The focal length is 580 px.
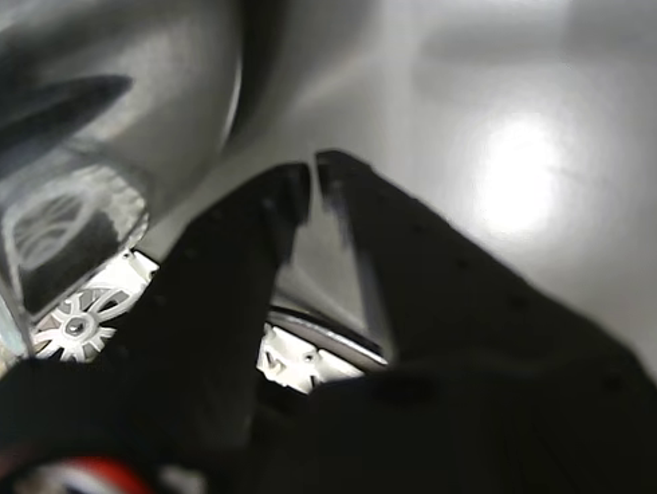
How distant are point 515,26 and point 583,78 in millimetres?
18

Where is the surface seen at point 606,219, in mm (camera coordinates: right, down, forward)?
(66, -6, 126)

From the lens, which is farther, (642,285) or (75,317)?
(75,317)

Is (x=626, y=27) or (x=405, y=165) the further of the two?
(x=405, y=165)

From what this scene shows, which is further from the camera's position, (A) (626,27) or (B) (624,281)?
(B) (624,281)

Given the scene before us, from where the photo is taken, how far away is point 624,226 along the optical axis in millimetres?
123

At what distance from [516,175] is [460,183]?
1.7 centimetres

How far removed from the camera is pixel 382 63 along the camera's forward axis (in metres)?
0.139

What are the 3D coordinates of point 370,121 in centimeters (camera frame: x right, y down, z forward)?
(1.1, -3.4, 15.4)

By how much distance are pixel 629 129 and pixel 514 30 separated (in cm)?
3.3

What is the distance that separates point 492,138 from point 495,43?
0.98 inches

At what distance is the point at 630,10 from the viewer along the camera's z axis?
0.092m

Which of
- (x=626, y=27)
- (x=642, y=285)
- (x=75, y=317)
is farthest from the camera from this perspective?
(x=75, y=317)

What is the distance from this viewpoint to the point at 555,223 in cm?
13.6

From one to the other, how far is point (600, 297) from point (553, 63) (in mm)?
65

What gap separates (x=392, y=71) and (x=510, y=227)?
1.99 inches

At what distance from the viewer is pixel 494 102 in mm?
127

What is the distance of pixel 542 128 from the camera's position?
12.3 cm

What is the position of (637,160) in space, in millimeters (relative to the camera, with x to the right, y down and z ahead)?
(68, -19, 111)

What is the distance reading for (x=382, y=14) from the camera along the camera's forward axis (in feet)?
0.426

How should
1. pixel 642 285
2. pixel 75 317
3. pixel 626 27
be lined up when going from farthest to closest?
pixel 75 317, pixel 642 285, pixel 626 27

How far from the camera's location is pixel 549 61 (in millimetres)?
111

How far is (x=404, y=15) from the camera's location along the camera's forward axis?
127 mm
